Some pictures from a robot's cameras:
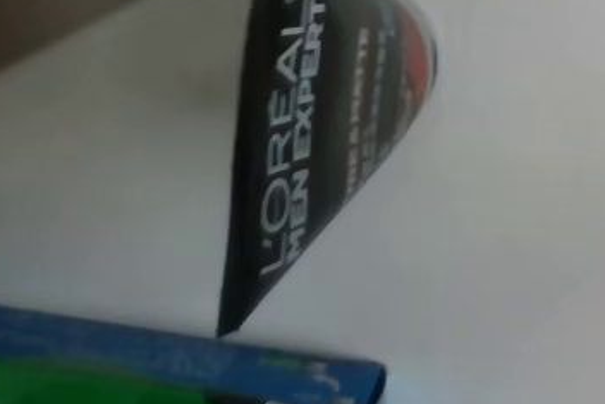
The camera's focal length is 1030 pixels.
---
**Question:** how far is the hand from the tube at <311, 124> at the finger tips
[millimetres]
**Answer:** 94

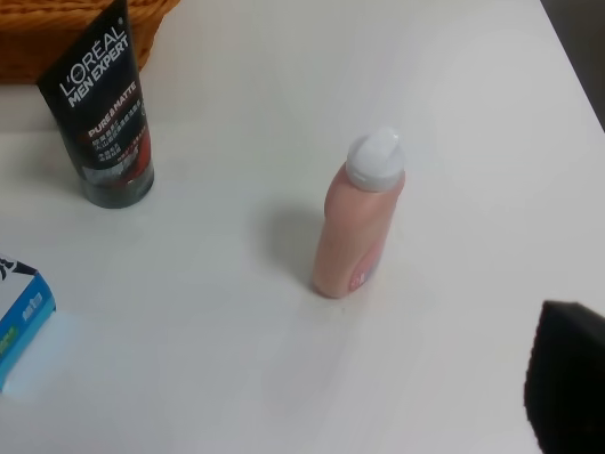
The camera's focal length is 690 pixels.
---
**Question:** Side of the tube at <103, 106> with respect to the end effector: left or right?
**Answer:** left

